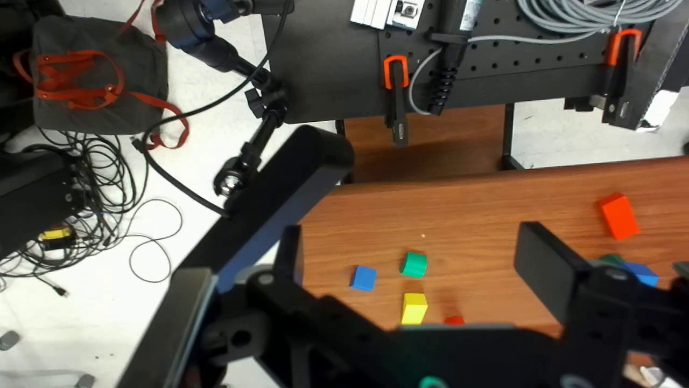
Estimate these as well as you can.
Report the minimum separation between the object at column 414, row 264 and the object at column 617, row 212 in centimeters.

23.7

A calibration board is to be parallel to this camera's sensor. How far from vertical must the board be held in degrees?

67

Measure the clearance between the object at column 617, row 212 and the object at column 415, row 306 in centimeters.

26.5

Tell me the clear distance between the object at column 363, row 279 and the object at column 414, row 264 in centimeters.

3.8

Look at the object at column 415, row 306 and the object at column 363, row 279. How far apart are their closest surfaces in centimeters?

5.0

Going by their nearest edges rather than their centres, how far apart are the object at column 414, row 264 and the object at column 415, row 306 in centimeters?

3.7

